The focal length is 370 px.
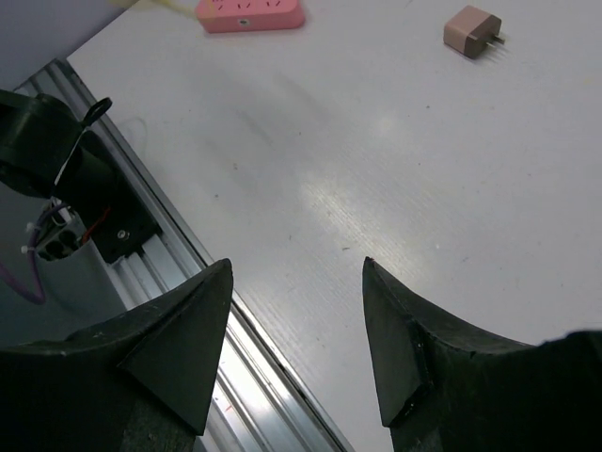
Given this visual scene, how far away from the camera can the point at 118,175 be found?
1.456 feet

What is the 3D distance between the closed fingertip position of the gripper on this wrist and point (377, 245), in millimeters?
215

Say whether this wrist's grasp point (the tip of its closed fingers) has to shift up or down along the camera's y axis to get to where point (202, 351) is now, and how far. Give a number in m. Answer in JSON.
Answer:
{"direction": "down", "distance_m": 0.020}

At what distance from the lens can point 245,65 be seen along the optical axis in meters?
0.485

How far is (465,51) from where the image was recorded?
40.3 cm

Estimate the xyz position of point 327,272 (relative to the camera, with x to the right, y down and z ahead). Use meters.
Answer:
(0.019, 0.046, 0.354)

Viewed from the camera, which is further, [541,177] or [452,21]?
[452,21]

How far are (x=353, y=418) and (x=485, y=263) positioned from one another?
17.4cm

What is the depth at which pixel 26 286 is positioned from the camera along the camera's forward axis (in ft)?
1.412

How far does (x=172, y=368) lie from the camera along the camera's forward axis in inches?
3.44

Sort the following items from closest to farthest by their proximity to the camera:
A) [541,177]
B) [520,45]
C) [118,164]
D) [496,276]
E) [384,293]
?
[384,293] → [496,276] → [541,177] → [520,45] → [118,164]

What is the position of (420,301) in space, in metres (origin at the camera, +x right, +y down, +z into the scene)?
(0.031, 0.021, 0.100)

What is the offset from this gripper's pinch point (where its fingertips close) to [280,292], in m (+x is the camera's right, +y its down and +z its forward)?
(-0.021, 0.047, 0.208)

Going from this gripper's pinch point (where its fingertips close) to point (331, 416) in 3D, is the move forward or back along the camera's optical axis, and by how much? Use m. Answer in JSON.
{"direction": "forward", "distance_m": 0.158}

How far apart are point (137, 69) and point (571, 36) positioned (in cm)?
54.9

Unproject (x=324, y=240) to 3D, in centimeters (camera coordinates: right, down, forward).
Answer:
(1.5, 1.6, 36.7)

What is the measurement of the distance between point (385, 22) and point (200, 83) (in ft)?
0.821

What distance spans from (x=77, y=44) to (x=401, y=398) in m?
0.727

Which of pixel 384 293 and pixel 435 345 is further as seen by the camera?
pixel 384 293

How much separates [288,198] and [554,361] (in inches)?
14.33

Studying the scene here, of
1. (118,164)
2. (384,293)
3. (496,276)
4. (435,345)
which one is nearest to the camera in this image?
(435,345)

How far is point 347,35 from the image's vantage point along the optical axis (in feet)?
1.516

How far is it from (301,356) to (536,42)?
1.336ft

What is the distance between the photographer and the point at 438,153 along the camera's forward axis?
37.2 centimetres

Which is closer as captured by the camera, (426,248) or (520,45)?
(426,248)

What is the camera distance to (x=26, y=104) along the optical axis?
1.076ft

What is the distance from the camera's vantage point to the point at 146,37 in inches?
22.03
